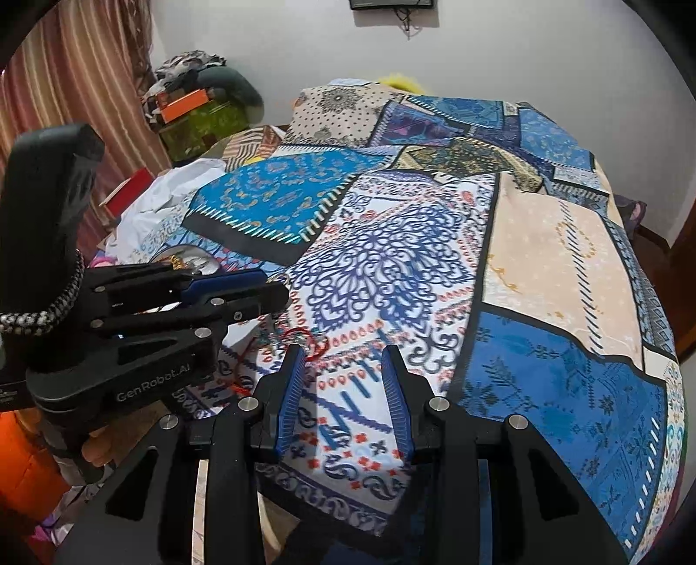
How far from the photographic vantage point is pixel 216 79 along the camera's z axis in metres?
1.079

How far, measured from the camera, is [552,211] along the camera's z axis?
22.0cm

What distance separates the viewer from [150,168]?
1343 mm

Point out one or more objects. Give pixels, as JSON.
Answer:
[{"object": "striped curtain", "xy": [73, 82]}]

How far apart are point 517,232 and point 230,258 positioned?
27.9 cm

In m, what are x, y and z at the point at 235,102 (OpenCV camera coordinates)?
(-0.664, -1.191, 1.334)

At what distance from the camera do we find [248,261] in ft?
0.842

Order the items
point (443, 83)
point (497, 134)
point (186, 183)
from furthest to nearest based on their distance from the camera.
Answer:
point (443, 83), point (186, 183), point (497, 134)

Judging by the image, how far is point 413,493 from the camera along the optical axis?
75mm

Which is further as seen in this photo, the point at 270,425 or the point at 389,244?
the point at 389,244

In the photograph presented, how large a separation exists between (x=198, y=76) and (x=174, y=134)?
395 millimetres

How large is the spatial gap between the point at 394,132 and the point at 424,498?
0.628 meters

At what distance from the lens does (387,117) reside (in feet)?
1.698

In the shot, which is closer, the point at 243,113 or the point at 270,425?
the point at 270,425

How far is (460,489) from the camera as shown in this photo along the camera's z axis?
0.044 meters

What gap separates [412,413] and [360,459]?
1.43 inches

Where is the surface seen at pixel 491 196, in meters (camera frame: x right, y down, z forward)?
(0.138, -0.083, 0.206)

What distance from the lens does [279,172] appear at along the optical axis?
0.350 meters
